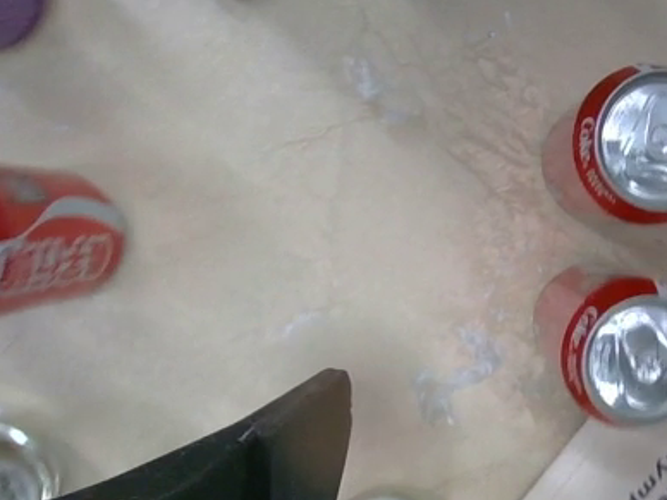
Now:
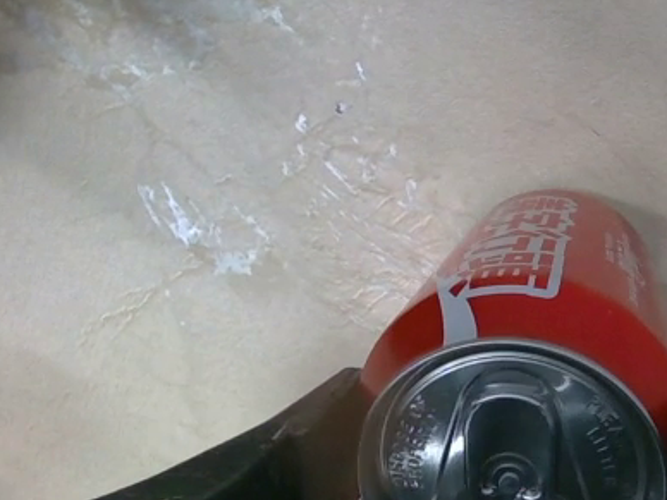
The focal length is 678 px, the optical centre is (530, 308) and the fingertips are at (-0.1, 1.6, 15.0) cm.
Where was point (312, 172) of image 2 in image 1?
[463, 69]
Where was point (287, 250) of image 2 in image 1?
[434, 116]
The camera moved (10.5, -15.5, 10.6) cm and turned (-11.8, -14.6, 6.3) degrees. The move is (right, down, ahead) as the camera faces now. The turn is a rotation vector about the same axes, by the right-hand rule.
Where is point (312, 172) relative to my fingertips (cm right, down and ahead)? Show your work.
Match in image 1: (463, 69)
Lens distortion: small
With the camera's turn undone = (463, 69) rotated by (11.8, 14.6, -6.3) degrees = (602, -104)
Parallax in x = 602 - 312 = 290 px
Pixels from centre = 602 - 530 = 72 px
Depth = (focal length · move right - pixels from centre · move ahead) / parallax = (678 · 10.5 - 72 · 10.6) / 290 = (7119 - 763.2) / 290 = 6355.8 / 290 = 21.9 cm
Right of the camera = (x - centre x) · depth / focal length = (312 - 530) · 21.9 / 678 = -7.0 cm
Down from the camera = (y - centre y) · depth / focal length = (172 - 308) · 21.9 / 678 = -4.4 cm
Offset = (right, down, depth) - fingertips = (-7.0, -4.4, 21.9) - (-0.1, 1.6, 15.0) = (-6.9, -6.0, 6.9) cm
Between the fingers? no
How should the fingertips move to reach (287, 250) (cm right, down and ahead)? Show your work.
Match in image 1: (434, 116)
Lens distortion: small
With the camera's turn undone = (434, 116) rotated by (11.8, 14.6, -6.3) degrees = (577, -42)
Parallax in y = -42 - 250 = -292 px
Pixels from centre = -42 - 308 = -350 px
Depth = (focal length · move down - pixels from centre · move ahead) / parallax = (678 · (-15.5) - (-350) · 10.6) / (-292) = (-10509 - (-3710)) / (-292) = -6799 / (-292) = 23.3 cm
Right of the camera = (x - centre x) · depth / focal length = (287 - 530) · 23.3 / 678 = -8.4 cm
Down from the camera = (y - centre y) · depth / focal length = (250 - 308) · 23.3 / 678 = -2.0 cm
Offset = (right, down, depth) - fingertips = (-8.4, -2.0, 23.3) - (-0.1, 1.6, 15.0) = (-8.3, -3.6, 8.3) cm
Between the fingers? no
